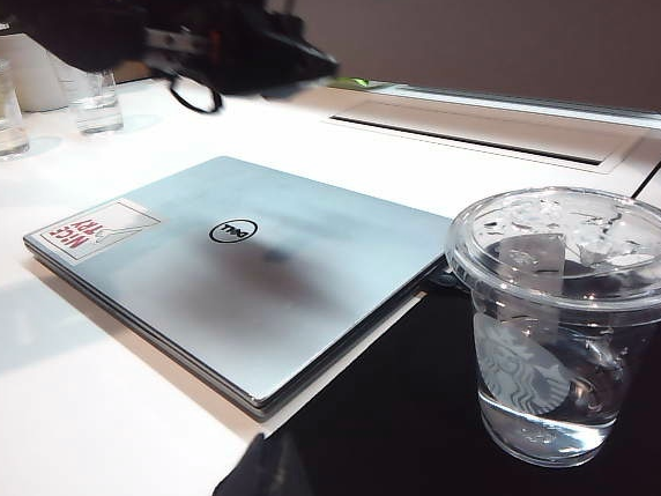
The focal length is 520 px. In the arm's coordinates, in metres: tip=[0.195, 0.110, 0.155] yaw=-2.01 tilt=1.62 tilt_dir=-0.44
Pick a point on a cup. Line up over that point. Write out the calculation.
Cup: pixel (573, 273)
Where the gripper would land: below the image
Error right in the image ≈ 0.102 m
Error up in the image ≈ 0.112 m
Image right, in the arm's axes = (cos(yaw), sin(yaw)) = (cos(-2.01), sin(-2.01)) = (-0.425, -0.905)
Image up, in the arm's axes = (-sin(yaw), cos(yaw)) = (0.905, -0.425)
Move = error right * image right + error up * image up = 0.102 * (-0.425, -0.905) + 0.112 * (0.905, -0.425) = (0.058, -0.140) m
New position = tip + move = (0.195, 0.110) + (0.058, -0.140) = (0.253, -0.030) m
Length of the move = sqrt(0.058^2 + (-0.140)^2) = 0.152 m
Already lined up (within 0.02 m)? 0.152 >= 0.02, so no
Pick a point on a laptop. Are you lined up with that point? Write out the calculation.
Laptop: pixel (252, 271)
Where the gripper would land: below the image
Error right in the image ≈ -0.057 m
Error up in the image ≈ 0.266 m
Image right, in the arm's axes = (cos(yaw), sin(yaw)) = (cos(-2.01), sin(-2.01)) = (-0.425, -0.905)
Image up, in the arm's axes = (-sin(yaw), cos(yaw)) = (0.905, -0.425)
Move = error right * image right + error up * image up = -0.057 * (-0.425, -0.905) + 0.266 * (0.905, -0.425) = (0.265, -0.061) m
New position = tip + move = (0.195, 0.110) + (0.265, -0.061) = (0.460, 0.049) m
Length of the move = sqrt(0.265^2 + (-0.061)^2) = 0.272 m
Lined up (within 0.02 m)? 0.272 >= 0.02, so no
